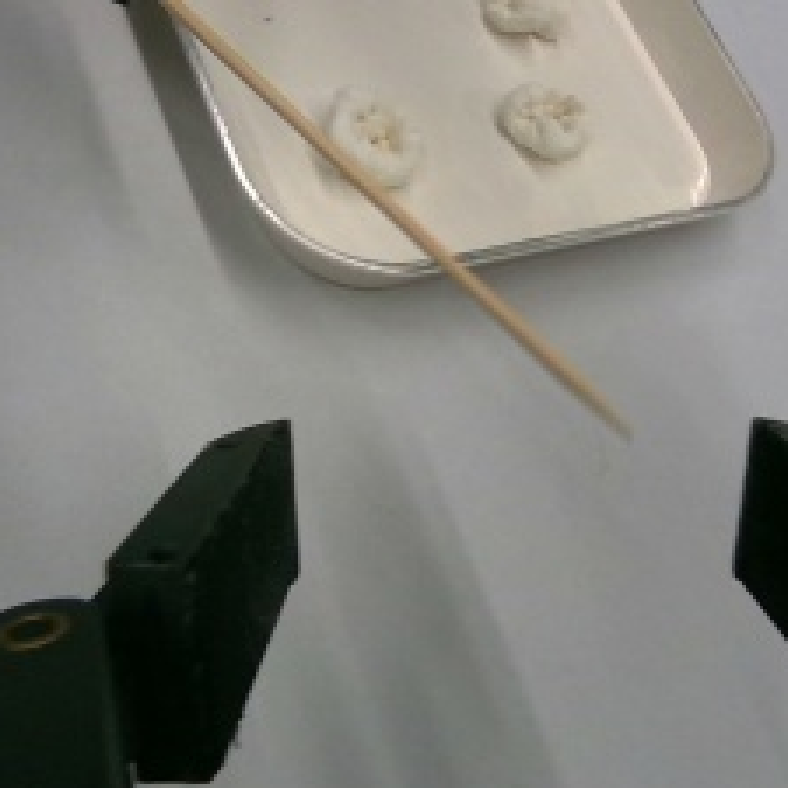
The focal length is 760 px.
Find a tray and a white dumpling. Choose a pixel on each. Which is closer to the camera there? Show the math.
Tray: at (670, 166), depth ≈ 21.6 cm
White dumpling: at (372, 131), depth ≈ 17.2 cm
Depths: 17.2 < 21.6
Closer: white dumpling
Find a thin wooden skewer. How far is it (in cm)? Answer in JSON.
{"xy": [492, 306], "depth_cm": 16.8}
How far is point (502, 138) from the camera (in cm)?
19.7
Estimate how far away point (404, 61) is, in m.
0.195
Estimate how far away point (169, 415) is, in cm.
14.4
